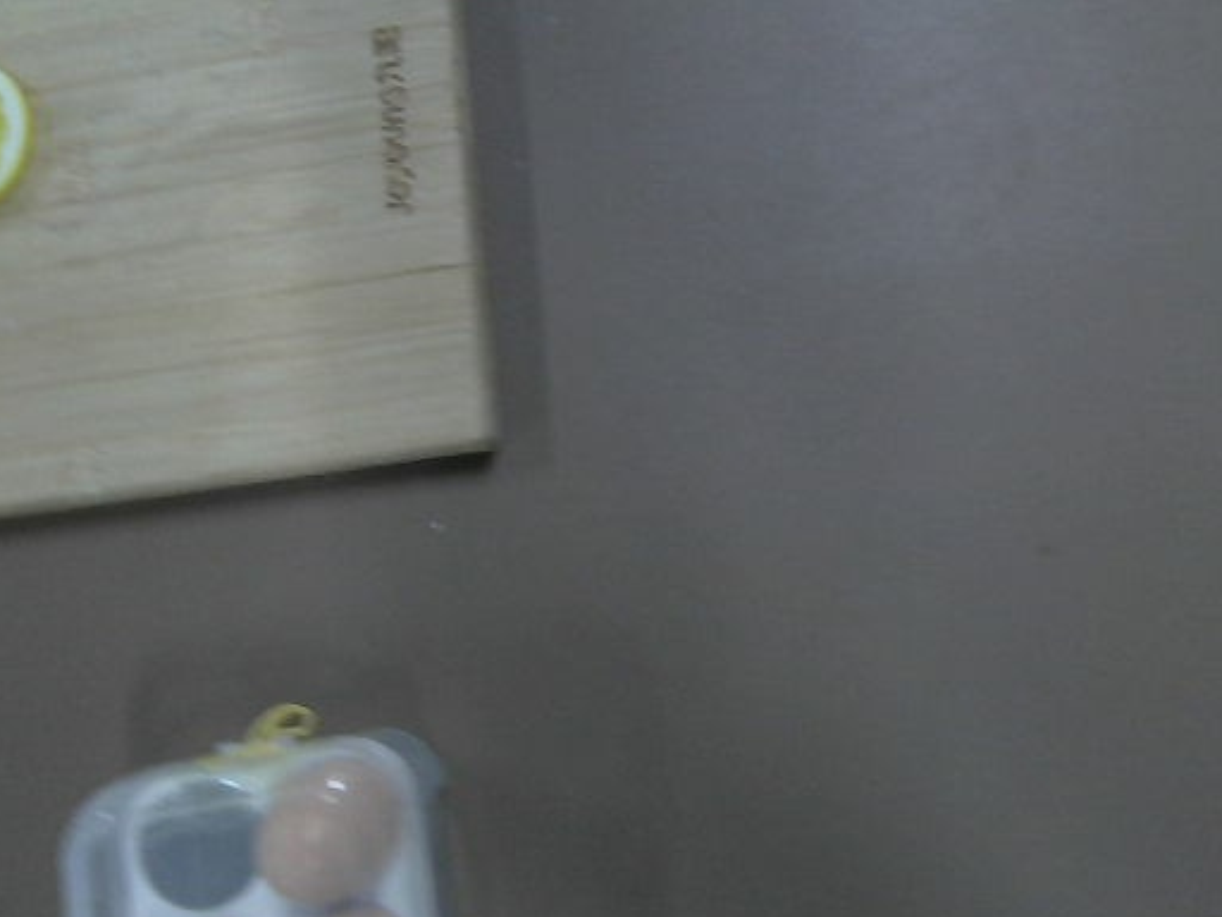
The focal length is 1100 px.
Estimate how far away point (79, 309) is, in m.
0.385
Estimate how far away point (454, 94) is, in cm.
39.0
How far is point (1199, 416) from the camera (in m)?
0.378
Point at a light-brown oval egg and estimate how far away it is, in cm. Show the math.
Pixel: (328, 839)
Edges: (274, 805), (386, 857)
Span in pixels = √((386 − 274)² + (857 − 805)²) = 123 px
True span ≈ 3.1 cm
Depth = focal length × true span ÷ span in pixels = 1100 × 3.1 ÷ 123 = 27.7 cm
